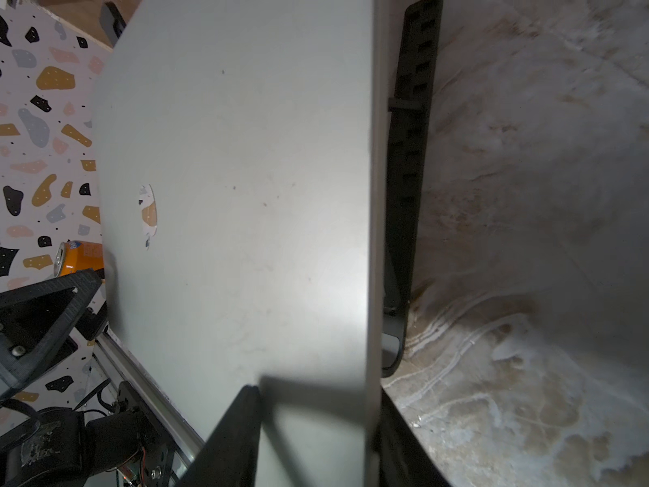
> Which is further into the scene, the grey marble table at (561, 211) or the orange can at (78, 258)?
the orange can
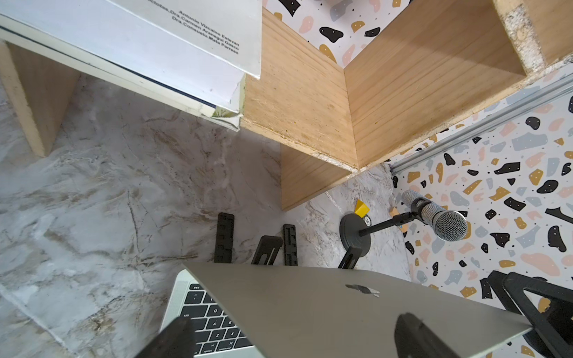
> Which is further into the scene, the black stand at (224, 236) or the spot at pixel (522, 171)?
the spot at pixel (522, 171)
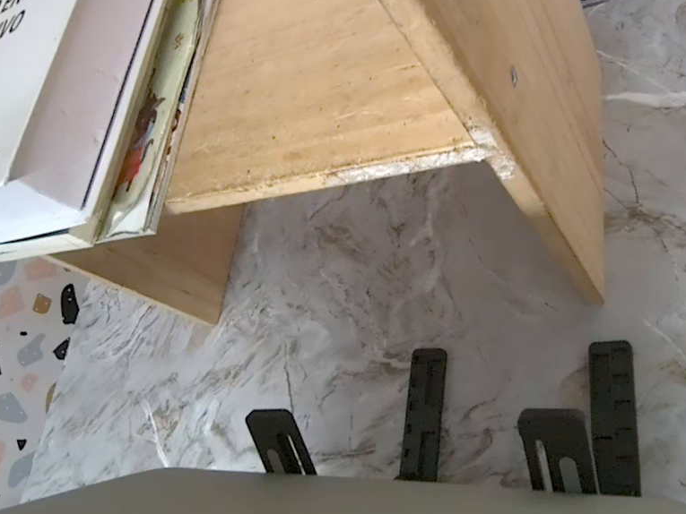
> Which is further into the scene, the spot at pixel (243, 95) or the spot at pixel (403, 417)?
the spot at pixel (403, 417)
